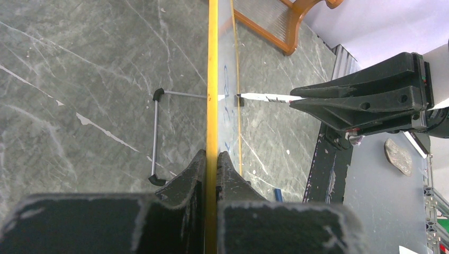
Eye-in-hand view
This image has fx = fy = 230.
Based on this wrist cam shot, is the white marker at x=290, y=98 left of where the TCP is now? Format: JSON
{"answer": false}

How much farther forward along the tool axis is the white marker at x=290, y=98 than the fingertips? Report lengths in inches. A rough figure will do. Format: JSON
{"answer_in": 5}

